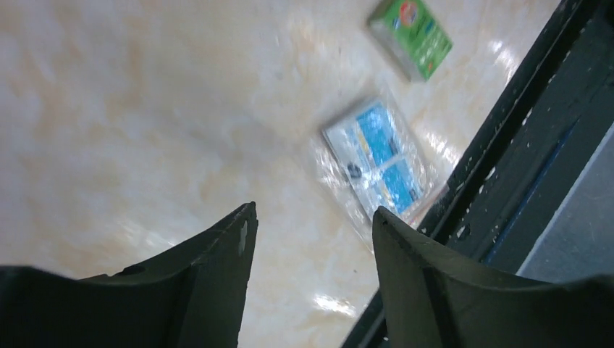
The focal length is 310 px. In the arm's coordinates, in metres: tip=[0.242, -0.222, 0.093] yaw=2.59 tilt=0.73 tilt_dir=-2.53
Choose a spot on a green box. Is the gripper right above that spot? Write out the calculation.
Green box: pixel (412, 36)
Spot straight below the gripper: (275, 179)
Error right in the image ≈ 0.093 m
Error up in the image ≈ 0.097 m
Image right, in the arm's axes = (cos(yaw), sin(yaw)) = (cos(2.59), sin(2.59)) = (-0.852, 0.524)
Image up, in the arm's axes = (-sin(yaw), cos(yaw)) = (-0.524, -0.852)
Move = error right × image right + error up × image up = 0.093 × (-0.852, 0.524) + 0.097 × (-0.524, -0.852) = (-0.130, -0.034) m
Goal = tip + move = (0.242, -0.222) + (-0.130, -0.034) = (0.112, -0.256) m
Length of the move = √((-0.130)² + (-0.034)²) = 0.134 m
Lined up (within 0.02 m)? 0.134 ≥ 0.02, so no
